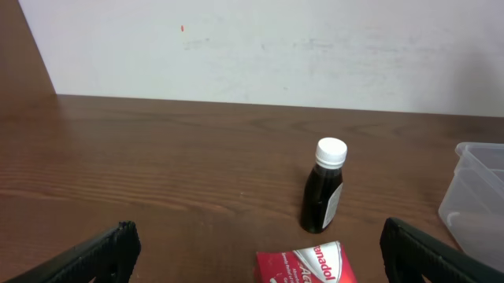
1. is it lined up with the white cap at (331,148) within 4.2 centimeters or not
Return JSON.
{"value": false}
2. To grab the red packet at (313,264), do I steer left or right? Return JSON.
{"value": "right"}
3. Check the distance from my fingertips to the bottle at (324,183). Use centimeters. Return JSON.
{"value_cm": 18.8}
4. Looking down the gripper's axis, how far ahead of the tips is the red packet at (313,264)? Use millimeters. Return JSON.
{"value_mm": 86}
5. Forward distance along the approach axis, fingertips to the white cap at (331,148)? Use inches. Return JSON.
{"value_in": 6.2}
